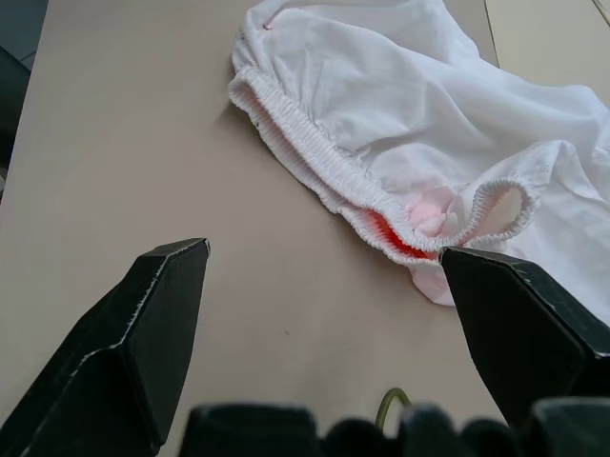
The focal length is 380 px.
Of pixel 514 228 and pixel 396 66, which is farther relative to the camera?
pixel 396 66

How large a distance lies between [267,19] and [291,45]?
23mm

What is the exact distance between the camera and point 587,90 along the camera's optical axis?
279 millimetres

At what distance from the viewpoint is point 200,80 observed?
226 mm

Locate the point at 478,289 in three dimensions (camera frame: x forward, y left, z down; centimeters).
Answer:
(8.2, -3.9, 1.4)

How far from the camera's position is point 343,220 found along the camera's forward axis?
0.762ft

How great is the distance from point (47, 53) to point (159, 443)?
8.18 inches

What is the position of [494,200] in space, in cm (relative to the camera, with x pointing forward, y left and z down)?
(18.3, -9.4, -1.3)

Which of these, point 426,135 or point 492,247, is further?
point 426,135

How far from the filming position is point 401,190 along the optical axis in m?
0.25

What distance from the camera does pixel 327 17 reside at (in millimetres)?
267

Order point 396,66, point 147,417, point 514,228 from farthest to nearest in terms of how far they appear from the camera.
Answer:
point 396,66, point 514,228, point 147,417

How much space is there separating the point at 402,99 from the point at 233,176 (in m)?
0.14

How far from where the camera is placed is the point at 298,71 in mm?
251

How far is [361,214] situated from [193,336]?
162mm

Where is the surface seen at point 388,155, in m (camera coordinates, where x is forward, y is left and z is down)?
(0.256, -0.059, -0.048)

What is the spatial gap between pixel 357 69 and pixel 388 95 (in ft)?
0.09

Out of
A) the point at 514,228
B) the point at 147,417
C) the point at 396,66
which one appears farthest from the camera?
the point at 396,66

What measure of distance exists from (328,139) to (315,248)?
0.240 feet

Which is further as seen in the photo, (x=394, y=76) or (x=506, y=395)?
(x=394, y=76)

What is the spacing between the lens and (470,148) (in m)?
0.28

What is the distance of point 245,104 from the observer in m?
0.23

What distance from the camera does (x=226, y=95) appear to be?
0.23 metres
